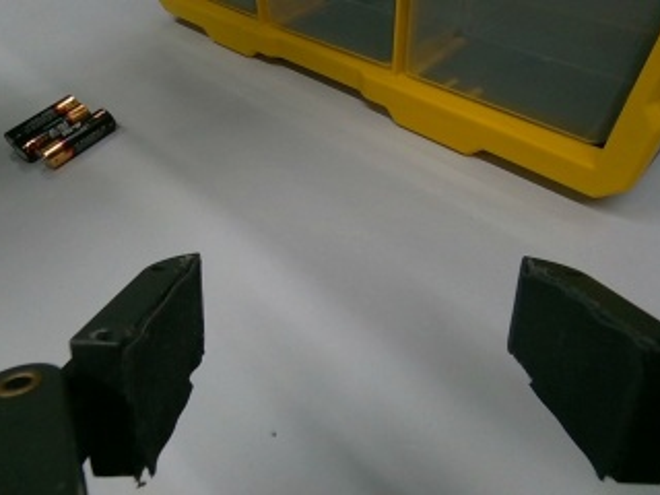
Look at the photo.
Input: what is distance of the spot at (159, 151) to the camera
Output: 26.9 centimetres.
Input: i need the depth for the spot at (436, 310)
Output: 18.4 centimetres.
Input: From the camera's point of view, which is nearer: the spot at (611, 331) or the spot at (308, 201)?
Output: The spot at (611, 331).
